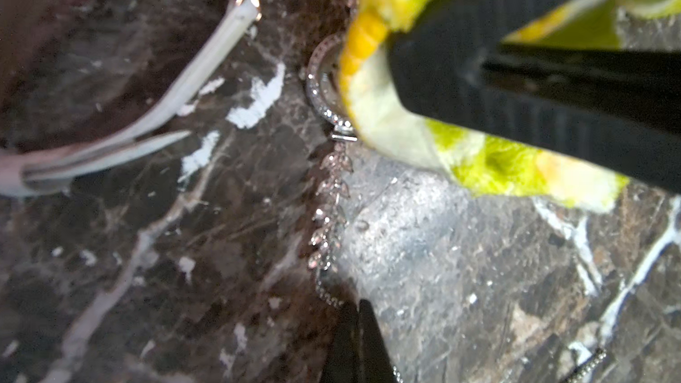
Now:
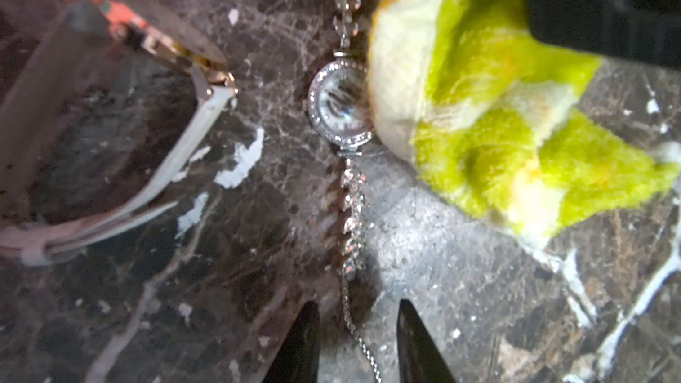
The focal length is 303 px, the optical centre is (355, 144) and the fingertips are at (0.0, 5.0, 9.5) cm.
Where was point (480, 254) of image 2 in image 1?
[499, 217]
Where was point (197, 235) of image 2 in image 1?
[204, 179]
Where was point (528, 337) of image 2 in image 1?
[539, 304]
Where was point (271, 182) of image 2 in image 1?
[291, 125]
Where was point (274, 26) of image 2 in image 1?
out of view
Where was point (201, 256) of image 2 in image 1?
[208, 204]
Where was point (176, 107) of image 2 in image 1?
[185, 29]
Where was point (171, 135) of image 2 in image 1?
[181, 60]
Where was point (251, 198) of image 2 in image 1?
[268, 141]
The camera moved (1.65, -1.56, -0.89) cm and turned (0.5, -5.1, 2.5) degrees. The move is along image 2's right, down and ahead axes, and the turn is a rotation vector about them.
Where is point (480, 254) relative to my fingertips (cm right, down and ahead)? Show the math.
Match in image 1: (499, 217)
Lens distortion: small
Without the rotation = (499, 217) rotated by (-0.5, 5.1, -2.5) degrees = (537, 216)
Disparity in x = 537 - 480 = 57 px
Pixels from centre = 537 - 355 = 182 px
Depth = (focal length × move right - pixels from centre × move ahead) / disparity = (303 × 1.65 - 182 × (-0.89)) / 57 = (499.95 - (-161.98)) / 57 = 661.93 / 57 = 11.6 cm
Right of the camera ≈ 4.8 cm
Down from the camera ≈ 3.9 cm
From the fingertips = (right, down, depth) - fingertips = (4.8, 3.9, 11.6) - (0.0, 5.0, 9.5) = (4.8, -1.1, 2.1) cm
Would the fingertips close on that exact spot? no
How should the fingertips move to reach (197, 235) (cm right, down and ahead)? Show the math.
Match in image 1: (204, 179)
Lens distortion: small, but non-square pixels can throw off triangulation
Estimated depth ≈ 9.7 cm
Right of the camera ≈ -5.1 cm
Down from the camera ≈ 2.7 cm
From the fingertips = (right, down, depth) - fingertips = (-5.1, 2.7, 9.7) - (0.0, 5.0, 9.5) = (-5.1, -2.3, 0.2) cm
Would the fingertips close on that exact spot? no
